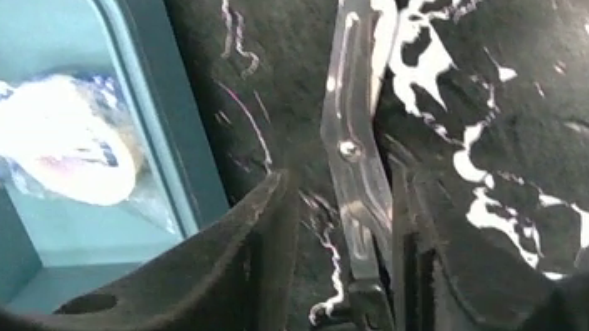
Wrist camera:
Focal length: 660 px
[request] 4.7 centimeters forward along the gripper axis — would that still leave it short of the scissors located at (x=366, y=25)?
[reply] no
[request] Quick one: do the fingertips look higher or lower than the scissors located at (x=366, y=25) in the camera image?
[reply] lower
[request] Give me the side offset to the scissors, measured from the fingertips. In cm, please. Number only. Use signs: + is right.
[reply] 0.5
